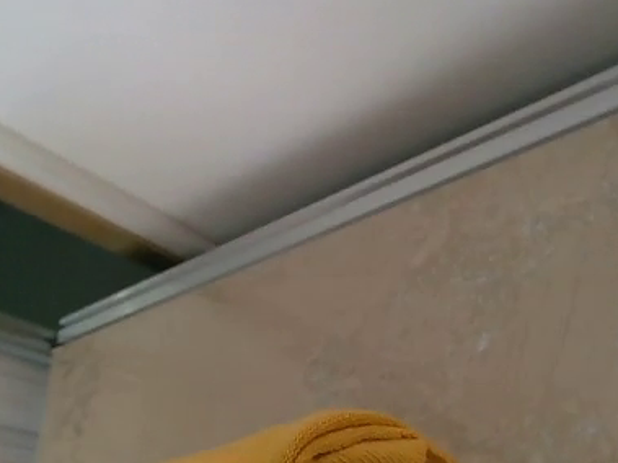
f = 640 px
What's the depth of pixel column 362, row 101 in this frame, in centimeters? 63.7 cm
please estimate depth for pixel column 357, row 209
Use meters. 0.648 m
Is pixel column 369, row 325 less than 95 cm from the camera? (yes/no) Yes
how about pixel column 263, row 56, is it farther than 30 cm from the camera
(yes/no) Yes
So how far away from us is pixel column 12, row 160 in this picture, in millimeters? 709 mm
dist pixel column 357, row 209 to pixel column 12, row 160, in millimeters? 389 mm
